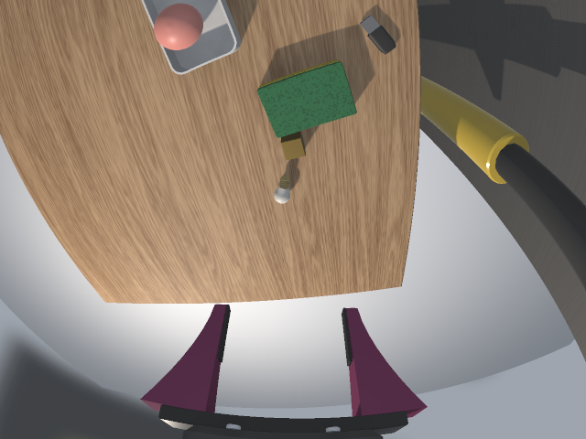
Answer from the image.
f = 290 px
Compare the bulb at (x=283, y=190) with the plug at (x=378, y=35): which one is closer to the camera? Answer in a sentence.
Between the bulb at (x=283, y=190) and the plug at (x=378, y=35), the one more in the foreground is the plug.

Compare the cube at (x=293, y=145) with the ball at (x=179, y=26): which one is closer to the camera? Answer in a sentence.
Between the cube at (x=293, y=145) and the ball at (x=179, y=26), the one more in the foreground is the ball.

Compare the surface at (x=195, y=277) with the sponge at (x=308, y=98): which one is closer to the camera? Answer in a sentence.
Between the surface at (x=195, y=277) and the sponge at (x=308, y=98), the one more in the foreground is the sponge at (x=308, y=98).

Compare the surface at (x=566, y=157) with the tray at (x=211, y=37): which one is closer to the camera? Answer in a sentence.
Between the surface at (x=566, y=157) and the tray at (x=211, y=37), the one more in the foreground is the tray at (x=211, y=37).

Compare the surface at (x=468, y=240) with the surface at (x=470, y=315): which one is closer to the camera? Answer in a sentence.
Between the surface at (x=468, y=240) and the surface at (x=470, y=315), the one more in the foreground is the surface at (x=468, y=240).

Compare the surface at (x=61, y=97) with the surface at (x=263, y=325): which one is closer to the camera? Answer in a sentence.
Between the surface at (x=61, y=97) and the surface at (x=263, y=325), the one more in the foreground is the surface at (x=61, y=97).

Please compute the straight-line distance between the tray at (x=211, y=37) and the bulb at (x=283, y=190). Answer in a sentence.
The straight-line distance between the tray at (x=211, y=37) and the bulb at (x=283, y=190) is 9.0 inches.

